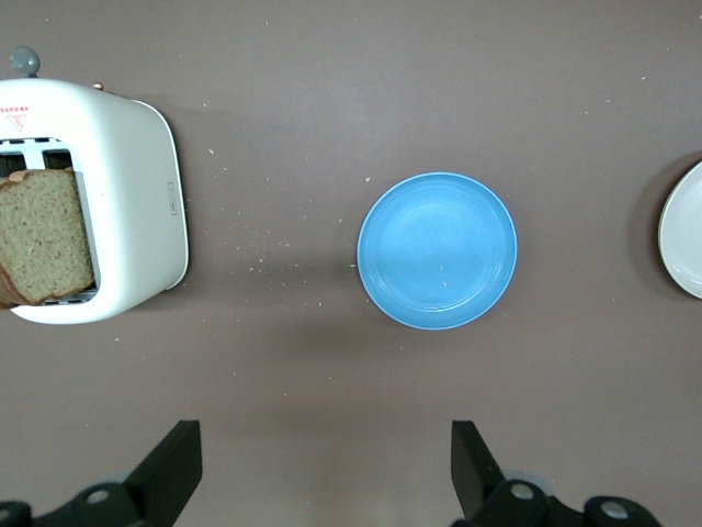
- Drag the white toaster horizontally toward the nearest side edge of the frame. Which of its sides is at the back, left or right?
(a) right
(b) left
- (a)
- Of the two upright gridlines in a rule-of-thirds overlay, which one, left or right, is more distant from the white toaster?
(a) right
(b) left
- (a)
